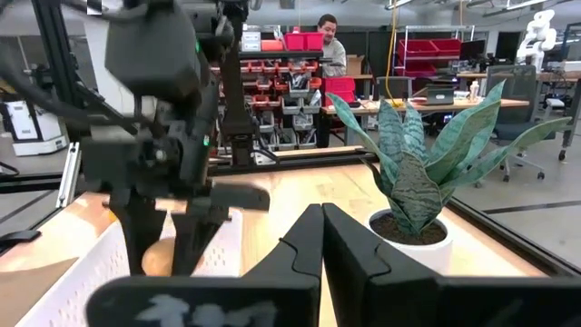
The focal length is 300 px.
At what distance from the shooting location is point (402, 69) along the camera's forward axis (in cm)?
413.4

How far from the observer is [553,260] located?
350 mm

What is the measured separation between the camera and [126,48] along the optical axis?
197 millimetres

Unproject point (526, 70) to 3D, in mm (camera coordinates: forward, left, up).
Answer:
(2713, -2193, 884)

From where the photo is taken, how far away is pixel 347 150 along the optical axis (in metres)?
0.829

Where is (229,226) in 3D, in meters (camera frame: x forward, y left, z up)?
(0.339, 0.072, -0.071)

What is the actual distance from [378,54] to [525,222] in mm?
2941

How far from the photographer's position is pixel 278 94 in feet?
7.561

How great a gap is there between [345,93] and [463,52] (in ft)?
9.779

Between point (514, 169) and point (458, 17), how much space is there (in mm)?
2643

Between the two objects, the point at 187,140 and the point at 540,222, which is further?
the point at 540,222

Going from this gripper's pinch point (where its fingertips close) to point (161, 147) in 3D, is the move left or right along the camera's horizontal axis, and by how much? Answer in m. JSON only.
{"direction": "left", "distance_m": 0.112}

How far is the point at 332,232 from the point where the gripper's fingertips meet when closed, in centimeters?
2.7

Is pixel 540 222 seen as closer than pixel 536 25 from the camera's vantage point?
Yes

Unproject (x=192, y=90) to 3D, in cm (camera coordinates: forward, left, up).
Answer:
(23.0, 7.8, 5.8)

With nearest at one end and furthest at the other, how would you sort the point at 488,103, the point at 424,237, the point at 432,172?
the point at 488,103, the point at 432,172, the point at 424,237

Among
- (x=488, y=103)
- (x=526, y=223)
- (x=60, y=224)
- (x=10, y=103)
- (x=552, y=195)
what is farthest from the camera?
(x=10, y=103)

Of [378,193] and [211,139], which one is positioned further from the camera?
[378,193]

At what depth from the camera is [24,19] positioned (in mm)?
3713

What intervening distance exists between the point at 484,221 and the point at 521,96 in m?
3.043

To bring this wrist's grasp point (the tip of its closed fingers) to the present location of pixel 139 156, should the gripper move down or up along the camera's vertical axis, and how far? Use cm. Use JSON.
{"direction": "up", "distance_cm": 2.5}

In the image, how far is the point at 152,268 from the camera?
26.1 centimetres

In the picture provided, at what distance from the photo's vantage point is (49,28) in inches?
22.42

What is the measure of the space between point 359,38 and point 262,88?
2559 mm

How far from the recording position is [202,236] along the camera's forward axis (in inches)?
10.34

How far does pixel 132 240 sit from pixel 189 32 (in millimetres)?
188

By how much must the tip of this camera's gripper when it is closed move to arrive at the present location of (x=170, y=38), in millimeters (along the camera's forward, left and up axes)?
(92, 94, 106)
